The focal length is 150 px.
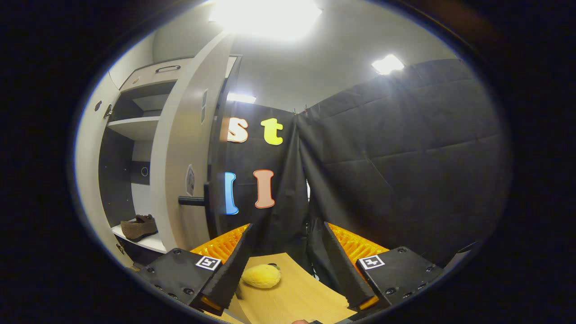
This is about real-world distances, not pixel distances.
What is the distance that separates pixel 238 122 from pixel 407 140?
1049 mm

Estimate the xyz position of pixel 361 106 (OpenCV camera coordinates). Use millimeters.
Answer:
(427, -393, 700)

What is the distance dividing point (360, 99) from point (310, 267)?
1397 mm

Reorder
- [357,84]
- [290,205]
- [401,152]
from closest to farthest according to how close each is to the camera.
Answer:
1. [401,152]
2. [357,84]
3. [290,205]

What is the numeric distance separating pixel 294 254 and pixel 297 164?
84.3 cm

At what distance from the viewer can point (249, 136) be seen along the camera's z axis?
0.989 metres

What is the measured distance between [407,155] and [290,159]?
0.825m

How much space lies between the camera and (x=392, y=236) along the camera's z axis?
480 mm

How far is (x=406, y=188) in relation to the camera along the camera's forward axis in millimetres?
472

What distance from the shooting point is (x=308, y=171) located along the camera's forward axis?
3.427 ft

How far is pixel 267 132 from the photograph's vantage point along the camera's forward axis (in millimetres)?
1080

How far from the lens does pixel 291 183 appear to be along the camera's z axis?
1.079m

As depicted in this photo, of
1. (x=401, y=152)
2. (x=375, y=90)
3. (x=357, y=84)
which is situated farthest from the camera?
(x=357, y=84)

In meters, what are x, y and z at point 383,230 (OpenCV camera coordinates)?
(0.471, 0.363, 0.531)

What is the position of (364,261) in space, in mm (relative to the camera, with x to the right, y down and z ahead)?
(47, 67, 60)

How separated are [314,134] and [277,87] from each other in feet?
1.976

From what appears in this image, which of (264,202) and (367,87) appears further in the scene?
(264,202)

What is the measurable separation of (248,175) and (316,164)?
48.3cm

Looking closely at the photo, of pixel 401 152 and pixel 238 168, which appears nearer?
pixel 401 152

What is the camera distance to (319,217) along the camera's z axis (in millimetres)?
941

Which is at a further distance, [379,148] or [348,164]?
[348,164]

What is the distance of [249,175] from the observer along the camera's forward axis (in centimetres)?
94.4

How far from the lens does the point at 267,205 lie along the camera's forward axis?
967 millimetres
